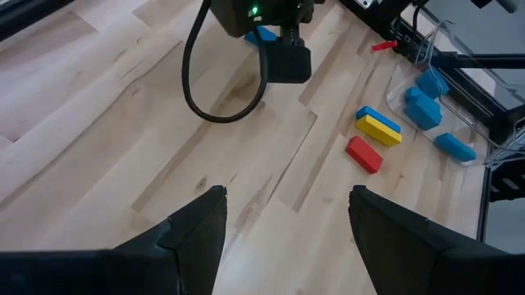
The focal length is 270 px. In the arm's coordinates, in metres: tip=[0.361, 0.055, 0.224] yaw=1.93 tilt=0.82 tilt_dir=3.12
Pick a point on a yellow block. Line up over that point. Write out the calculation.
Yellow block: at (371, 126)
Spot straight below the gripper: (200, 238)
Offset right in the picture ≈ 0.257 m
Offset up in the picture ≈ 0.182 m
Picture right, in the arm's axes = (cos(yaw), sin(yaw)) = (cos(1.93), sin(1.93)) = (-0.352, 0.936)
Picture up, in the arm's axes = (-sin(yaw), cos(yaw)) = (-0.936, -0.352)
Move = offset right · picture right + offset up · picture up = 0.257 · (-0.352, 0.936) + 0.182 · (-0.936, -0.352) = (-0.261, 0.176) m
Goal = tip + move = (0.361, 0.055) + (-0.261, 0.176) = (0.100, 0.231) m
Distance to move = √((-0.261)² + 0.176²) = 0.315 m
Lined up already (within 0.02 m)? 0.315 ≥ 0.02, so no
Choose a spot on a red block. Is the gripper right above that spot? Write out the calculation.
Red block: at (359, 151)
Spot straight below the gripper: (200, 238)
Offset right in the picture ≈ 0.232 m
Offset up in the picture ≈ 0.137 m
Picture right, in the arm's axes = (cos(yaw), sin(yaw)) = (cos(1.93), sin(1.93)) = (-0.352, 0.936)
Picture up, in the arm's axes = (-sin(yaw), cos(yaw)) = (-0.936, -0.352)
Move = offset right · picture right + offset up · picture up = 0.232 · (-0.352, 0.936) + 0.137 · (-0.936, -0.352) = (-0.210, 0.169) m
Goal = tip + move = (0.361, 0.055) + (-0.210, 0.169) = (0.151, 0.224) m
Distance to move = √((-0.210)² + 0.169²) = 0.270 m
Lined up (within 0.02 m)? 0.270 ≥ 0.02, so no
